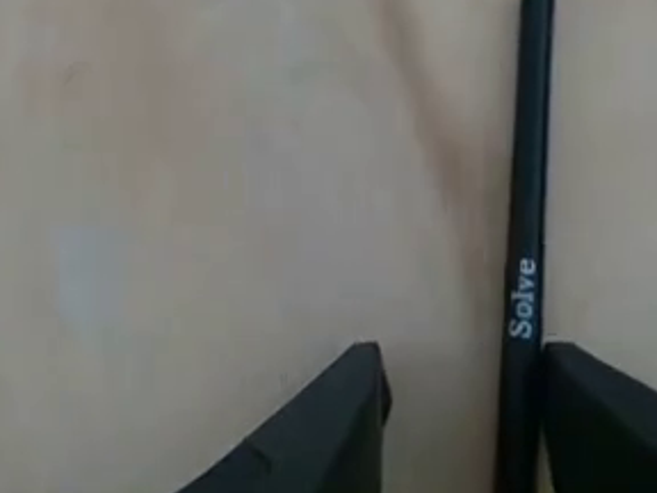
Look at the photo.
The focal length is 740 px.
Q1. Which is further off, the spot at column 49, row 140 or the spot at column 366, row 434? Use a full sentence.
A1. Between the spot at column 366, row 434 and the spot at column 49, row 140, the one that lies farther from the camera is the spot at column 49, row 140.

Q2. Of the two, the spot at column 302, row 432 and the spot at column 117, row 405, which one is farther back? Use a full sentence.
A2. Of the spot at column 302, row 432 and the spot at column 117, row 405, the one farther from the camera is the spot at column 117, row 405.

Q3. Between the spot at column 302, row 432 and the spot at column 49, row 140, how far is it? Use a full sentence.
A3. The spot at column 49, row 140 and the spot at column 302, row 432 sit about 7 cm from each other.

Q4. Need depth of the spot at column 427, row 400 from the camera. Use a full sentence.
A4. From the lens, the spot at column 427, row 400 is about 11 cm away.

